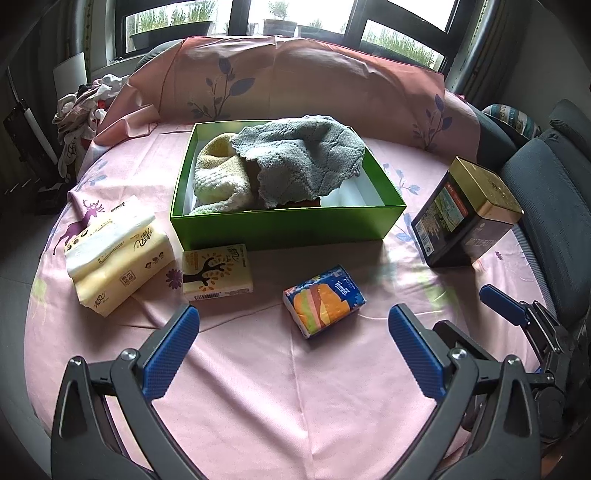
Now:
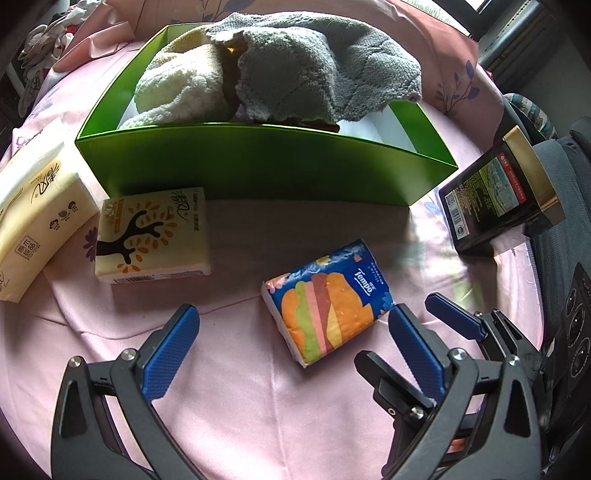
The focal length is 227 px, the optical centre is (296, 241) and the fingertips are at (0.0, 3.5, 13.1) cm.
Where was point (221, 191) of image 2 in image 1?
[255, 245]
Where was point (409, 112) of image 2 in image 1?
[374, 170]
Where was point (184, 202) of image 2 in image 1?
[235, 252]
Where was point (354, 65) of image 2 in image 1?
[322, 158]
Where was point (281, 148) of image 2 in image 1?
[285, 219]
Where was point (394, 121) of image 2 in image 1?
[365, 178]
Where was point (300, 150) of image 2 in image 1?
[296, 219]
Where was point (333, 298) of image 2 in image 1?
[322, 297]
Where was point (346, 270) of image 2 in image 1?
[330, 282]
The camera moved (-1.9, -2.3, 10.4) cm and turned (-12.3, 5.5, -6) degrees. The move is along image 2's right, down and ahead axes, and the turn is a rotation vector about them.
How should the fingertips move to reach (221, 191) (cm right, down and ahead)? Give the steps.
In image 1: (255, 245)
Lens distortion: too large to triangulate
Depth: about 14.2 cm
Right of the camera: about -5.0 cm
Down from the camera: about -3.3 cm
From the fingertips = (right, down, depth) - fingertips = (-5.0, -3.3, 14.2) - (0.0, 3.5, 13.1) = (-5.0, -6.8, 1.1) cm
Would the fingertips close on that exact spot? no
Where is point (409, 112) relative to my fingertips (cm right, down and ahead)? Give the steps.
In image 1: (374, 170)
Lens distortion: too large to triangulate
Depth: about 19.2 cm
Right of the camera: about 12.1 cm
Down from the camera: about -13.8 cm
From the fingertips = (right, down, depth) - fingertips = (12.1, -13.8, 19.2) - (0.0, 3.5, 13.1) = (12.1, -17.3, 6.1) cm
Would the fingertips close on that exact spot? no
